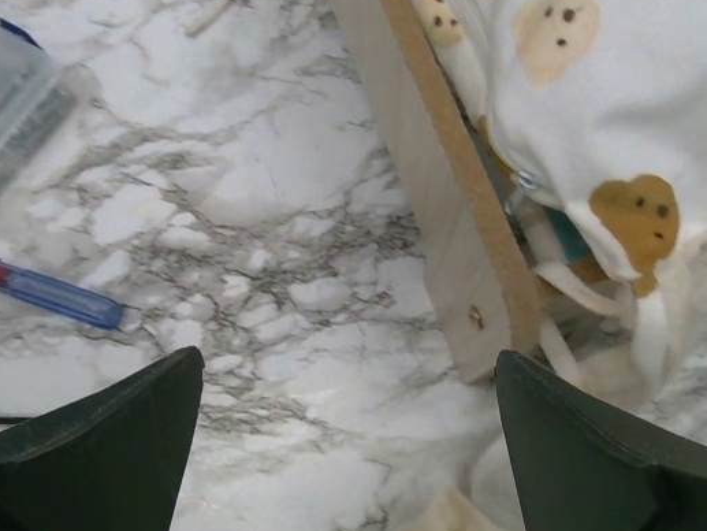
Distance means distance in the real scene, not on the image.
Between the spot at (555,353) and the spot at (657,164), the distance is 11.0 centimetres.
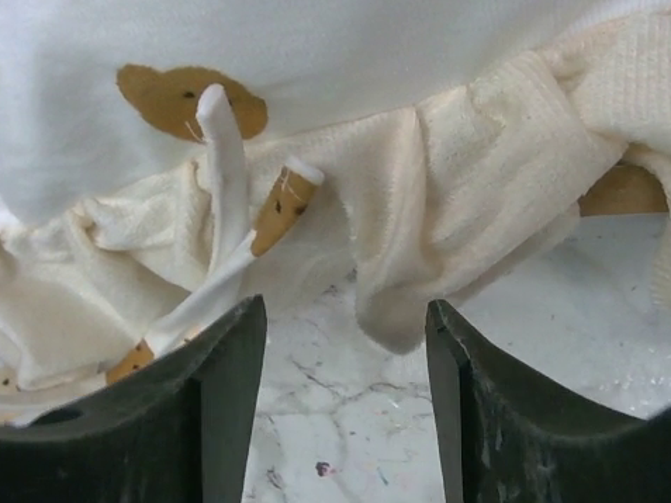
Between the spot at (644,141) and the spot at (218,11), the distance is 9.3 centimetres.
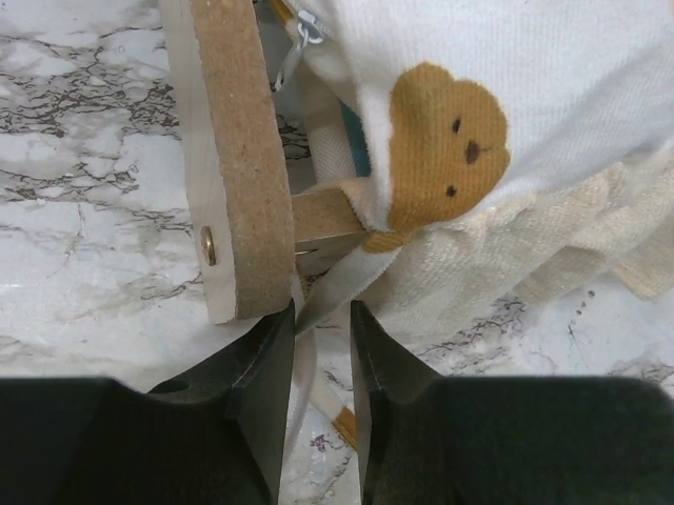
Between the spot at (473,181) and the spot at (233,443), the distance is 7.6 centimetres.
